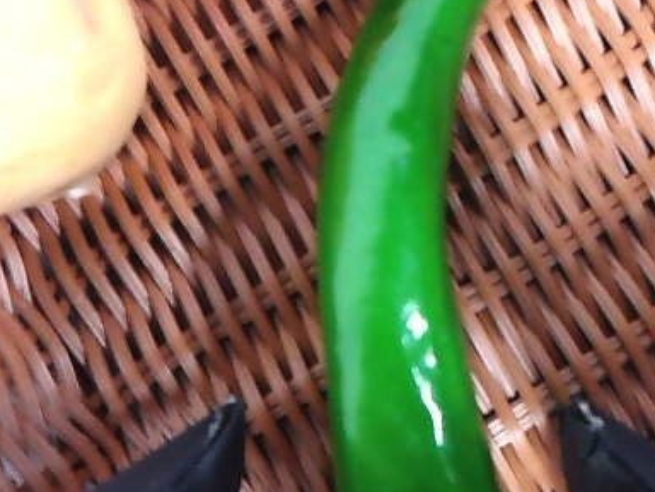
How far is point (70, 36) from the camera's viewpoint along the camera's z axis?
0.120m

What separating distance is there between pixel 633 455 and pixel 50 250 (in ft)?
0.370

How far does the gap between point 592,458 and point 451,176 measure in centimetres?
6.1

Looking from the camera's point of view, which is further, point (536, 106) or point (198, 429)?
point (536, 106)

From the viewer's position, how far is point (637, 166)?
0.468ft

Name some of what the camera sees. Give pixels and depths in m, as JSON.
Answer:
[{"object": "glossy green pepper", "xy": [399, 316], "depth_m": 0.124}]

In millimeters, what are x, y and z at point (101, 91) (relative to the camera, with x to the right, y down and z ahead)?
(-35, -24, 126)

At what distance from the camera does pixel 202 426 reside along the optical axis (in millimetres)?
120

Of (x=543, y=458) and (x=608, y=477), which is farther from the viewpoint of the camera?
(x=543, y=458)

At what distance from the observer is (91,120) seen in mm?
127

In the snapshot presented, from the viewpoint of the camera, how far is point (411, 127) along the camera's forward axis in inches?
5.12

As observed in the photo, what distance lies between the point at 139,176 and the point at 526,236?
0.076 meters

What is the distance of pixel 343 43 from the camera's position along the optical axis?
153mm

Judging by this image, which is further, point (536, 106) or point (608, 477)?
point (536, 106)

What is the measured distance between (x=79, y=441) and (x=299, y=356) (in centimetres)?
4.4

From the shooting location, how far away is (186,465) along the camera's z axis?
0.106m

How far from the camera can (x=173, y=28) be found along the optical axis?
0.160 metres

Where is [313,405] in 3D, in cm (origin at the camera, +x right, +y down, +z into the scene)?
(-0.3, 3.1, 14.9)
